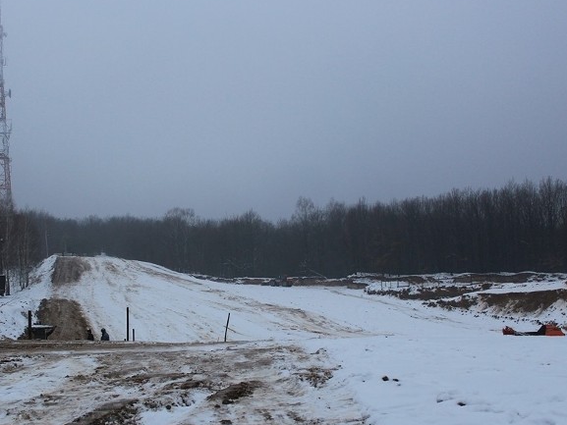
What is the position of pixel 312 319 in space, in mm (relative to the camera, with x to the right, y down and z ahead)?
(2047, 7633, 38608)

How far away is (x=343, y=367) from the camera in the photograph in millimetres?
10672

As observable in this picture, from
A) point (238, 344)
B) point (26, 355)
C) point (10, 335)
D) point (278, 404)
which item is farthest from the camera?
point (10, 335)

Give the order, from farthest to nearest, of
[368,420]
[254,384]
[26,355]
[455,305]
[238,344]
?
[455,305]
[238,344]
[26,355]
[254,384]
[368,420]

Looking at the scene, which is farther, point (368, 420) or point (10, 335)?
point (10, 335)

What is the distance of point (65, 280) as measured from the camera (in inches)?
2115

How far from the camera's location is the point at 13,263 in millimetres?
54197

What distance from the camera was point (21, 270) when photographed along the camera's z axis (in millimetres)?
52116

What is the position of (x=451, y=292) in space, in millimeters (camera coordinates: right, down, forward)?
(17535, 8520, 58648)

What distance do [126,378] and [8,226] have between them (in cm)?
4109

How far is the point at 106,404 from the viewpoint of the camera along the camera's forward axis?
8067 mm

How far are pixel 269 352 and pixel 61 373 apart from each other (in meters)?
5.53

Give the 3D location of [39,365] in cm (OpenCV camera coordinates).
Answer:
(-559, 352, 1183)

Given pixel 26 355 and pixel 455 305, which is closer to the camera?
pixel 26 355

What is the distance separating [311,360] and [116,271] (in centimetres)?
5469

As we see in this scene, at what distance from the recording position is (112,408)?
7.79m

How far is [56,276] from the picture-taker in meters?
56.4

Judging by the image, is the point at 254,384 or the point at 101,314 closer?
the point at 254,384

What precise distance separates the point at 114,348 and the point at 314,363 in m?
7.39

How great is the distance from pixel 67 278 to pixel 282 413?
52.6 m

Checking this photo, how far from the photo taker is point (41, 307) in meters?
37.4

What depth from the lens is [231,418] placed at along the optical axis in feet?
24.6

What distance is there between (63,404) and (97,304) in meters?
34.3
